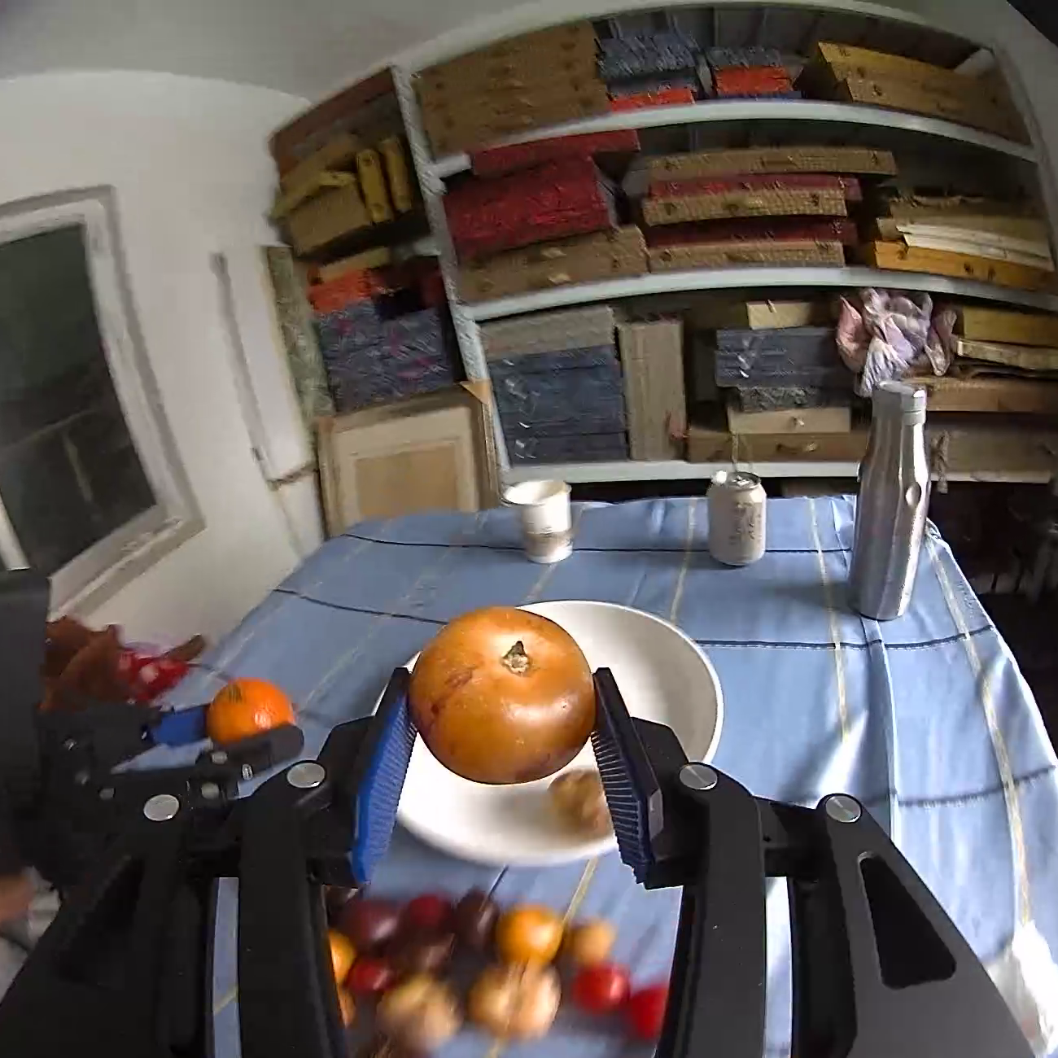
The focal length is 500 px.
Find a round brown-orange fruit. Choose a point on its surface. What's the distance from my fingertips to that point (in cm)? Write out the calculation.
Where the fingertips would meet: at (509, 693), depth: about 12.9 cm
Round brown-orange fruit: at (503, 699), depth: about 10.1 cm
Ahead = object depth - fingertip depth = 10.1 - 12.9 = -2.8 cm
Right of the fingertips: about -0.1 cm
Down from the fingertips: about -0.7 cm
Distance = sqrt(ahead^2 + right^2 + down^2) = sqrt((-2.8)^2 + (-0.1)^2 + (-0.7)^2) = 2.9 cm
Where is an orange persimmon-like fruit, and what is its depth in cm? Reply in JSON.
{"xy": [246, 706], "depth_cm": 20.6}
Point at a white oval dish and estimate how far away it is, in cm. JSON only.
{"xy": [666, 677], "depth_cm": 37.3}
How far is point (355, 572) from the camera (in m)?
0.680
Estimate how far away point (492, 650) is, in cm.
10.8
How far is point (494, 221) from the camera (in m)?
1.088
